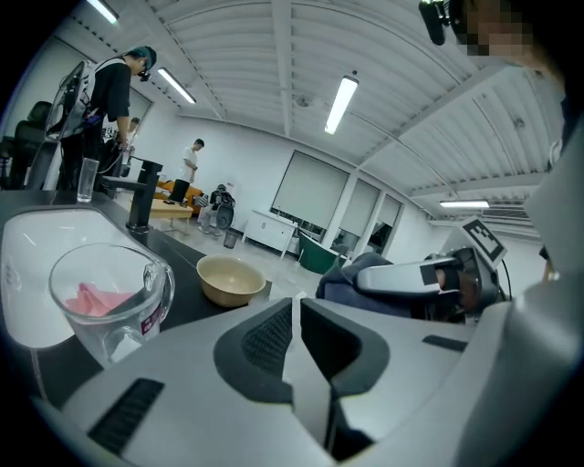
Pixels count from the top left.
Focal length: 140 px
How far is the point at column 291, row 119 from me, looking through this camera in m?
2.50 m

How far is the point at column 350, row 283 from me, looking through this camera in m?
0.13 m

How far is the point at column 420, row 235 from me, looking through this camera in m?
3.49 m

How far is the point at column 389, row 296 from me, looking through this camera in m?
0.10 m

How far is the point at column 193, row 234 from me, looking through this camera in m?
2.14 m

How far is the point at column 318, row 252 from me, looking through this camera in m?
2.76 m

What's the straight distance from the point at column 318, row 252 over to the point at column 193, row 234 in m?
2.38 m

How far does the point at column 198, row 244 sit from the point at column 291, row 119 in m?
3.06 m

